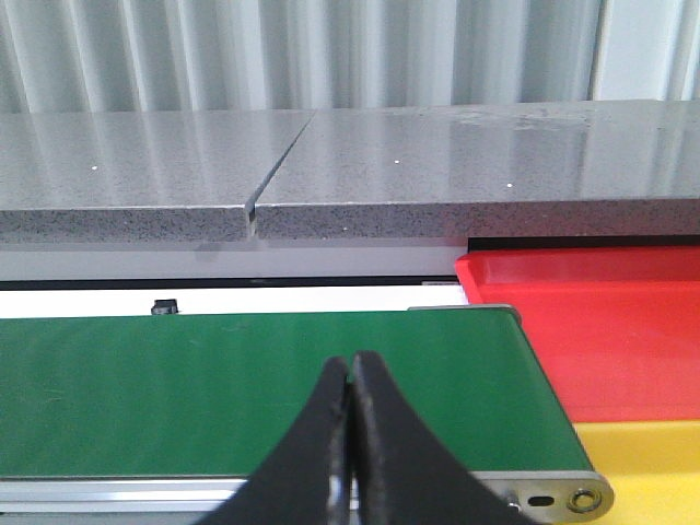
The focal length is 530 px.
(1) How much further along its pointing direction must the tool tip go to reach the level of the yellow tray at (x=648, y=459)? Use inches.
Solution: about 5.9 inches
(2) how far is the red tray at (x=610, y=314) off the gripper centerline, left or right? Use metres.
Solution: right 0.234 metres
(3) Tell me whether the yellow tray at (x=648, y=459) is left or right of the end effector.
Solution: right
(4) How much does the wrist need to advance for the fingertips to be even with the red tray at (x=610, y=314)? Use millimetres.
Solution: about 329 millimetres
